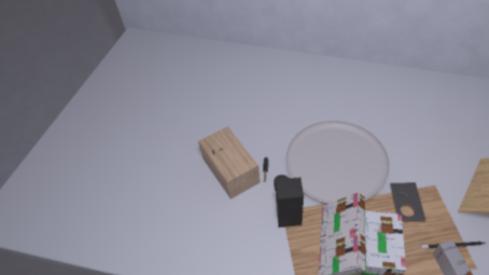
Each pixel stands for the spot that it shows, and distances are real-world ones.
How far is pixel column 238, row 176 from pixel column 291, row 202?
about 14 centimetres

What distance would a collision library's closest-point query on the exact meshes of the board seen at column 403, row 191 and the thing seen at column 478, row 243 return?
about 5 centimetres

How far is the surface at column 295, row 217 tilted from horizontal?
about 90 deg

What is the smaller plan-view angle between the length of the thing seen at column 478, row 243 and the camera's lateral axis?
about 0 deg

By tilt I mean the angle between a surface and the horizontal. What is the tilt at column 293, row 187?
about 0 deg

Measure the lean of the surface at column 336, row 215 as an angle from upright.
about 44 deg

